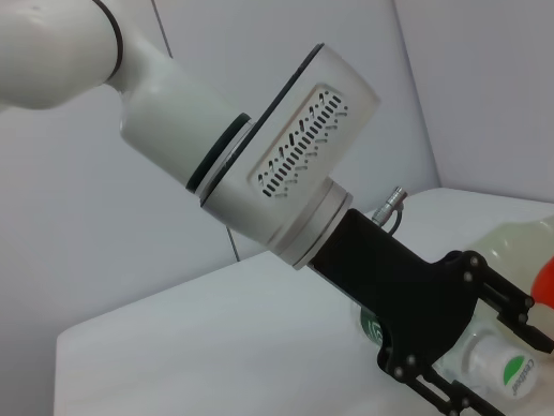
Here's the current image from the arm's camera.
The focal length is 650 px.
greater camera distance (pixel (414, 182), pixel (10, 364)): pixel (414, 182)
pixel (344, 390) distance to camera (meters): 0.495
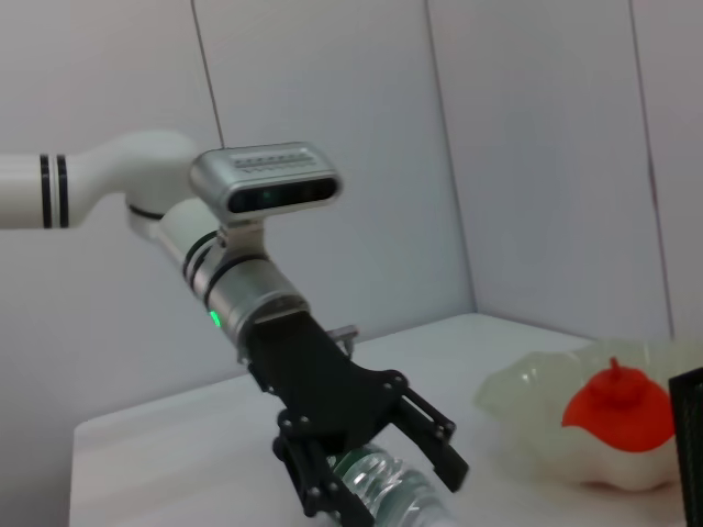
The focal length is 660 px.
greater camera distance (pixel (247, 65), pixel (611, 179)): pixel (247, 65)
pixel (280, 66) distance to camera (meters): 0.909
